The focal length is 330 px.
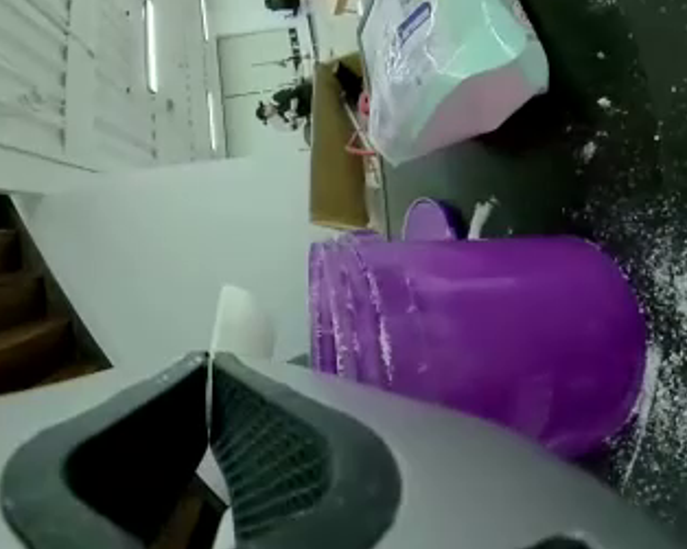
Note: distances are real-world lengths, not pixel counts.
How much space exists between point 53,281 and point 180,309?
66.3 cm

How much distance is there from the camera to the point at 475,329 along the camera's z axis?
145 mm

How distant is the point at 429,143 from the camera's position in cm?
26.5

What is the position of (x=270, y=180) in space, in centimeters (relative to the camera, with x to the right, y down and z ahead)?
(-34.0, -45.3, 154.2)

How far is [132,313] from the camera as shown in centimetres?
135.8

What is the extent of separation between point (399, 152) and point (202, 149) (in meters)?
4.643

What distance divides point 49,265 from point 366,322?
1778 millimetres

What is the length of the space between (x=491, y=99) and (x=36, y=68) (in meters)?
2.550

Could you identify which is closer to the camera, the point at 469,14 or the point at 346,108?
the point at 469,14

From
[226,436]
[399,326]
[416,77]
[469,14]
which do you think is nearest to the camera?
[226,436]

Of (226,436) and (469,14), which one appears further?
(469,14)

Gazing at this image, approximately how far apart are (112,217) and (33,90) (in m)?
1.190

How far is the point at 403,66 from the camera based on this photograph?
0.724ft

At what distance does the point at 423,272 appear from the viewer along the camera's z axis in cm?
15.1

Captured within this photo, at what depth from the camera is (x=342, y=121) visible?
104.3cm

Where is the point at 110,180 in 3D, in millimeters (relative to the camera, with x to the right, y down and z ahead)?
(-1151, -446, 1327)

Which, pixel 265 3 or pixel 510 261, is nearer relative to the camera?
pixel 510 261

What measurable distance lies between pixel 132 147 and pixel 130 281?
7.284 feet

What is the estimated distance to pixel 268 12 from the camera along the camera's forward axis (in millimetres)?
4515

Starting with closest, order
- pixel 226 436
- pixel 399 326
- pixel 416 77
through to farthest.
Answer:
pixel 226 436, pixel 399 326, pixel 416 77

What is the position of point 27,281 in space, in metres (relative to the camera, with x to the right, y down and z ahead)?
(-1.383, 0.112, 1.056)

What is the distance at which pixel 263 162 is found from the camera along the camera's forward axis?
153.5 cm

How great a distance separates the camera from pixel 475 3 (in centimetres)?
16.4
